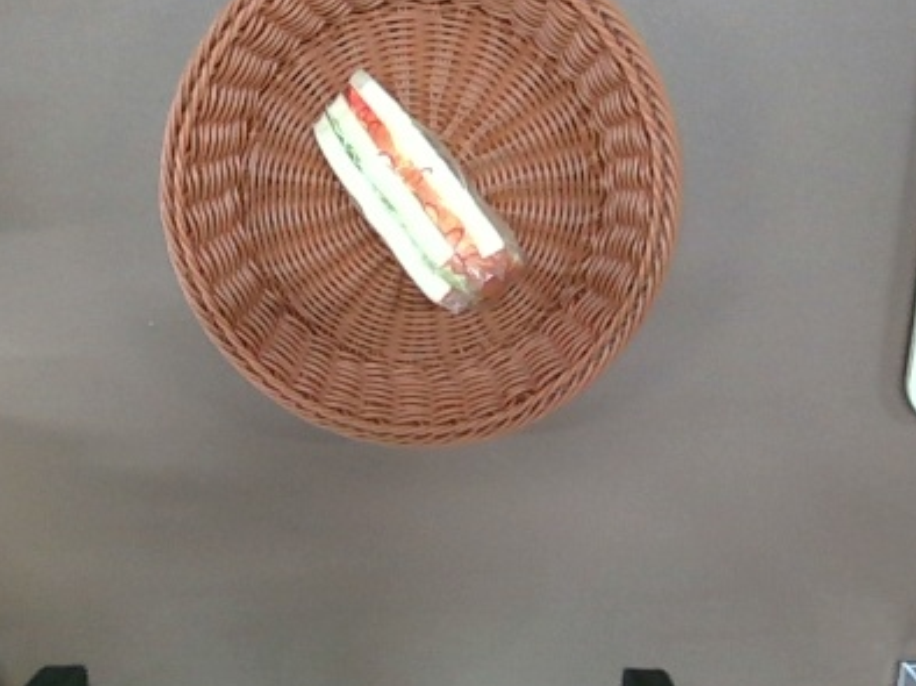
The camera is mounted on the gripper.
### Where in the image do you see the round reddish-brown wicker basket, and how far from the camera (in cm)?
x=263, y=289, 56.5 centimetres

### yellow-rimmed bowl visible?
No.

